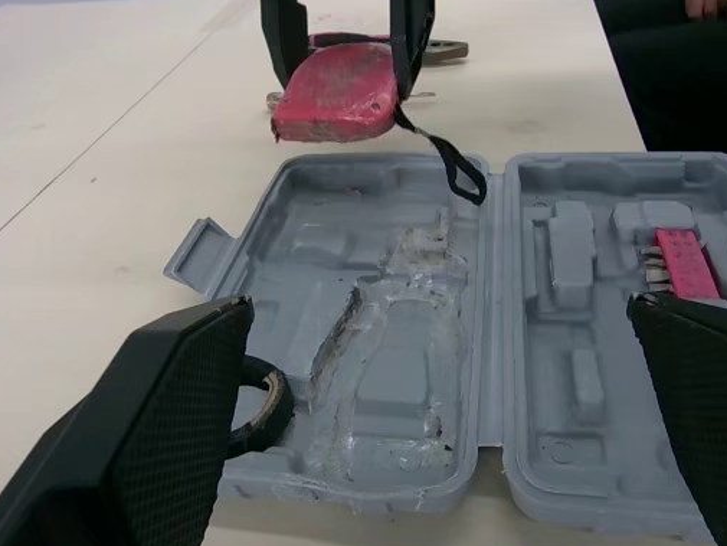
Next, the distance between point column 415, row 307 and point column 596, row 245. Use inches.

4

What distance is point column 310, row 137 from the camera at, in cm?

27

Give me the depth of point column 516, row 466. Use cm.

17

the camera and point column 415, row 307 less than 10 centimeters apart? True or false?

False.

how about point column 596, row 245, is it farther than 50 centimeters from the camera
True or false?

False.

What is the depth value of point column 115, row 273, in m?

0.31

